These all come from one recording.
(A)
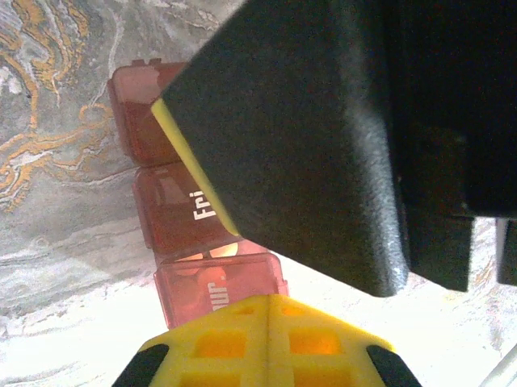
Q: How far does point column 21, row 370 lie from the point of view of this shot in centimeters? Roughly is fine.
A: 11cm from the camera.
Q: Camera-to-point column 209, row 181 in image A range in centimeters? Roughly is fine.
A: About 6cm from the camera.
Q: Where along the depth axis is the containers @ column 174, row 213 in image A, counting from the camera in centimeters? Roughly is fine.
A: The depth is 10cm.
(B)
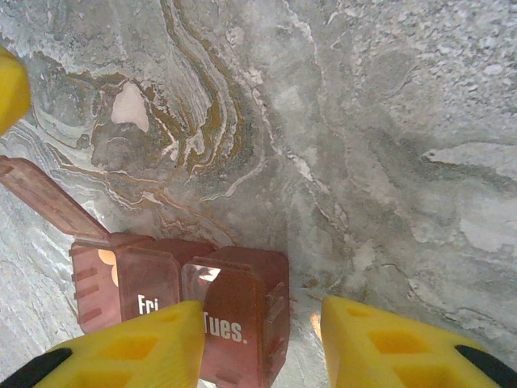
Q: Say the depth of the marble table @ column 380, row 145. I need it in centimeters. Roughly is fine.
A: About 9cm from the camera.
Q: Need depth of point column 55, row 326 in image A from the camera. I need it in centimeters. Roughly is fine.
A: I'd say 11cm.
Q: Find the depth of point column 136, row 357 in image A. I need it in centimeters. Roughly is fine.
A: About 6cm.
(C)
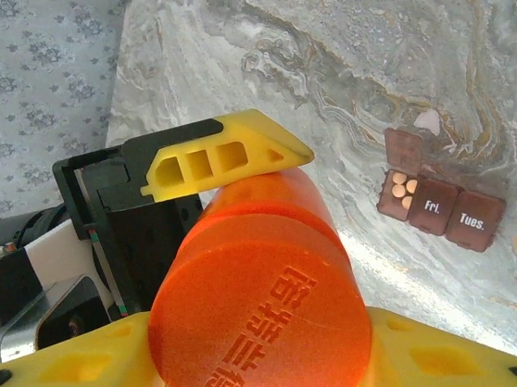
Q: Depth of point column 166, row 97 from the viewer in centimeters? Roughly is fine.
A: Somewhere near 53cm.
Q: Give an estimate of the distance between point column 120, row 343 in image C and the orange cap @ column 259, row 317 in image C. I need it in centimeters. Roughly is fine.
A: I get 3cm.
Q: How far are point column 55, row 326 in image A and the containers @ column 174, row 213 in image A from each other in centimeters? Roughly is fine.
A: Somewhere around 6cm.
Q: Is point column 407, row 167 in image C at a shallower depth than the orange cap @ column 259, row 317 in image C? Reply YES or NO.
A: NO.
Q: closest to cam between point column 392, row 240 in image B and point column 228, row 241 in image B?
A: I'd say point column 392, row 240 in image B.
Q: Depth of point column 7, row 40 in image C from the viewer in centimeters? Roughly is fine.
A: The depth is 55cm.
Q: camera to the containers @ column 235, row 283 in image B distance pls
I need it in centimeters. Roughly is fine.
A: 9cm.
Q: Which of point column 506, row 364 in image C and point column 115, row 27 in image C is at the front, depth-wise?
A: Should be point column 506, row 364 in image C.
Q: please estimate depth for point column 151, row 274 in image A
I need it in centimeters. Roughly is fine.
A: Point column 151, row 274 in image A sits about 12cm away.
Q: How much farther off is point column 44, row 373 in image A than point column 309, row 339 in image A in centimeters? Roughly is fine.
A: That's about 4cm.
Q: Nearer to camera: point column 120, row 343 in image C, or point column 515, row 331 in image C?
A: Point column 120, row 343 in image C is nearer.
